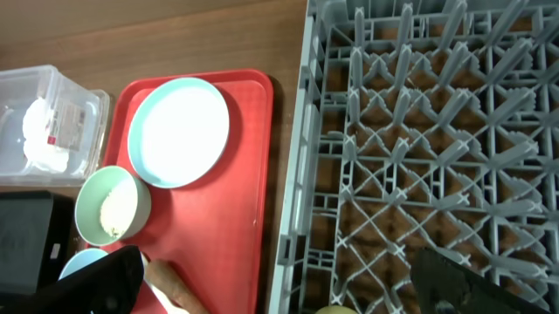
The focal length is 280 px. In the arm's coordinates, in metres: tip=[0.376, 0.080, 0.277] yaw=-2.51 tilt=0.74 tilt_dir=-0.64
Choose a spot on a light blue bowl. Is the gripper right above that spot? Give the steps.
Light blue bowl: pixel (84, 255)
Spot straight below the gripper: (334, 242)
Error right in the image ≈ -0.357 m
Error up in the image ≈ -0.024 m
Image right, in the arm's axes = (cos(yaw), sin(yaw)) = (cos(-2.51), sin(-2.51)) = (-0.807, -0.590)
Image up, in the arm's axes = (-sin(yaw), cos(yaw)) = (0.590, -0.807)
Move = error right × image right + error up × image up = -0.357 × (-0.807, -0.590) + (-0.024) × (0.590, -0.807) = (0.274, 0.230) m
Target = tip + move = (0.376, 0.080) + (0.274, 0.230) = (0.650, 0.310) m
Length of the move = √(0.274² + 0.230²) = 0.358 m
Lined up (within 0.02 m)? 0.358 ≥ 0.02, so no
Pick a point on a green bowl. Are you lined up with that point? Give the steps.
Green bowl: pixel (109, 175)
Spot straight below the gripper: (334, 242)
Error right in the image ≈ -0.343 m
Error up in the image ≈ 0.097 m
Image right, in the arm's axes = (cos(yaw), sin(yaw)) = (cos(-2.51), sin(-2.51)) = (-0.807, -0.590)
Image up, in the arm's axes = (-sin(yaw), cos(yaw)) = (0.590, -0.807)
Move = error right × image right + error up × image up = -0.343 × (-0.807, -0.590) + 0.097 × (0.590, -0.807) = (0.334, 0.124) m
Target = tip + move = (0.376, 0.080) + (0.334, 0.124) = (0.710, 0.204) m
Length of the move = √(0.334² + 0.124²) = 0.356 m
Lined up (within 0.02 m)? 0.356 ≥ 0.02, so no
